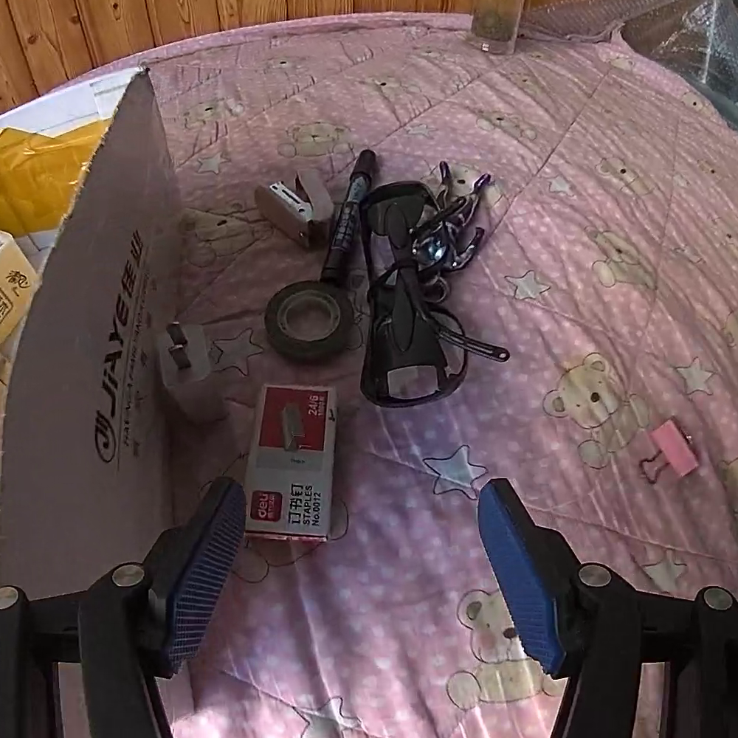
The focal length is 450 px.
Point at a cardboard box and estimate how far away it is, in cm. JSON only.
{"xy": [293, 448], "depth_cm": 19.5}
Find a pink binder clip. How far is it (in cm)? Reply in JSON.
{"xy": [674, 452], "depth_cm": 20.9}
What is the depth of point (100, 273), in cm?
14.3
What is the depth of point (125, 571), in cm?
7.3
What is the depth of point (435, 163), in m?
0.326
